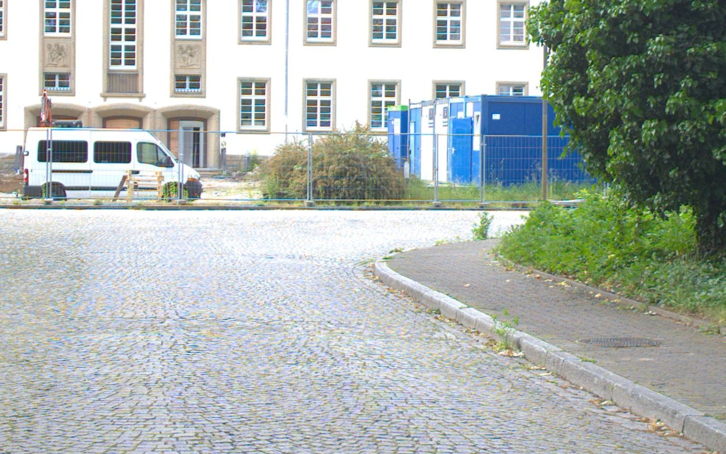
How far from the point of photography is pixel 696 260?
68.8 feet

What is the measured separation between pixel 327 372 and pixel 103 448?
13.0ft

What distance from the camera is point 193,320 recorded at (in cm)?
1732

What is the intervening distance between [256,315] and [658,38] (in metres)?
4.74

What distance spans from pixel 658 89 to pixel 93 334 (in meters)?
6.21

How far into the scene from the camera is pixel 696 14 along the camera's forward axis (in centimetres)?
1841

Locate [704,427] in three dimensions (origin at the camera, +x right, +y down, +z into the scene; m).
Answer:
(2.00, 1.17, 11.04)

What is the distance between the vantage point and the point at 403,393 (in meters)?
12.4

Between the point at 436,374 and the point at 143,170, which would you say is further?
the point at 143,170

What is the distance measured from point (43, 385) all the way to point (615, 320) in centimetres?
674

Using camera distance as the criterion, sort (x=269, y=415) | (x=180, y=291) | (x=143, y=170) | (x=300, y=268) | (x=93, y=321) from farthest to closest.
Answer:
(x=143, y=170), (x=300, y=268), (x=180, y=291), (x=93, y=321), (x=269, y=415)

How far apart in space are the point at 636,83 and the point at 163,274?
720 cm

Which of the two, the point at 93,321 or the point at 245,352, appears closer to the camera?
the point at 245,352

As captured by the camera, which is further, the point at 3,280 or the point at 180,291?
the point at 3,280

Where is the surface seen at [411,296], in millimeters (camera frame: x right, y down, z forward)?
(564, 801, 21986)

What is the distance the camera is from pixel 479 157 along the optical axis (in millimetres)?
56429

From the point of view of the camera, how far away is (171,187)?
185 ft

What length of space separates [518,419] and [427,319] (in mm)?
7405

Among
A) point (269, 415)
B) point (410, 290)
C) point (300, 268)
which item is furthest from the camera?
point (300, 268)

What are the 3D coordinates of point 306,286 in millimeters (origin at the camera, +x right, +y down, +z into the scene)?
(-678, 709, 22436)

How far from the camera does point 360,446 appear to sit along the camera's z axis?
10.0 metres

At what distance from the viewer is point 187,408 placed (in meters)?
11.4

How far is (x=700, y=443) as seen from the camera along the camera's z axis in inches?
440
